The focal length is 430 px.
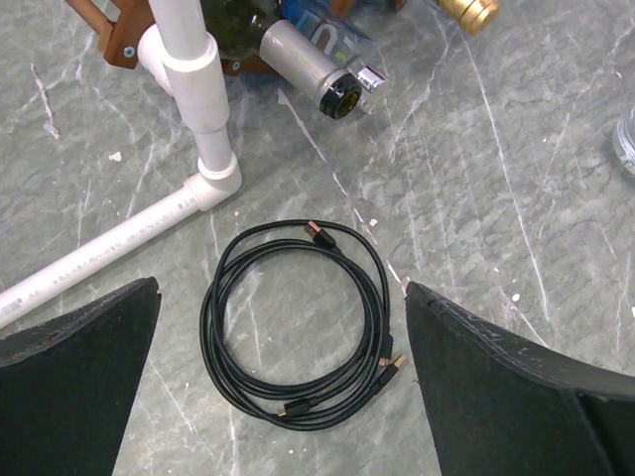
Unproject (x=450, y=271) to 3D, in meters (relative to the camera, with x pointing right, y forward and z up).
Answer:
(0.120, 0.392, -0.030)

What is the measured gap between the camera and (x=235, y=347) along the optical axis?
0.359 m

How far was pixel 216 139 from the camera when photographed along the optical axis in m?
0.317

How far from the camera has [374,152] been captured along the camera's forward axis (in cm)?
43.0

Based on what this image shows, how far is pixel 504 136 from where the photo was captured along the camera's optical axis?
1.457 ft

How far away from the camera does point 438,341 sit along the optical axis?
0.117 metres

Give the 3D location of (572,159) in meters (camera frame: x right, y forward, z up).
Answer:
(0.256, 0.439, 0.079)

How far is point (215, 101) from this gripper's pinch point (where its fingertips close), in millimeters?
172

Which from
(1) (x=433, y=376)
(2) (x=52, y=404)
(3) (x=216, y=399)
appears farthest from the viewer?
(3) (x=216, y=399)

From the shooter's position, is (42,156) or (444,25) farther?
(444,25)

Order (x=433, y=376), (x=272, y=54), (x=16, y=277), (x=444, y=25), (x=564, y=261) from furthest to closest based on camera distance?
(x=444, y=25), (x=564, y=261), (x=16, y=277), (x=272, y=54), (x=433, y=376)

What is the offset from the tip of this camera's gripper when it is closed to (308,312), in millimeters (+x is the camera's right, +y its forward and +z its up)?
(4, 223, -46)

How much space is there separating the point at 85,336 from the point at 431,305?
0.294ft

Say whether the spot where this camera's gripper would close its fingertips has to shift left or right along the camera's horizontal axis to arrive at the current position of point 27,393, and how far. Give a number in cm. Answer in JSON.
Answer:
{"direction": "left", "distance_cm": 4.0}

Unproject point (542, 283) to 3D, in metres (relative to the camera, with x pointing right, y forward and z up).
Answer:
(0.202, 0.392, -0.041)

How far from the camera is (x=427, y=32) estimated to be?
1.596 ft

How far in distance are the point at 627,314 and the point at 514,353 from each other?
38.2 centimetres

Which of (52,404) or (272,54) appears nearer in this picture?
(52,404)

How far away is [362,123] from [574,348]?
283 millimetres

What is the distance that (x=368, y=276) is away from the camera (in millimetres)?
365

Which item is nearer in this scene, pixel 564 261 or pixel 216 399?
pixel 216 399

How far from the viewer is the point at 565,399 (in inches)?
2.45

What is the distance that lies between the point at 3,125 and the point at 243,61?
0.266 metres

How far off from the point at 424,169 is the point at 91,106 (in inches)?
13.59

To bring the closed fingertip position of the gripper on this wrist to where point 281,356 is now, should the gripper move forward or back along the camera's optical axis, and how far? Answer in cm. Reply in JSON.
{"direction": "forward", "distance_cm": 20.9}

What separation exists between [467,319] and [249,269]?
292 mm

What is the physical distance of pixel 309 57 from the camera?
265mm
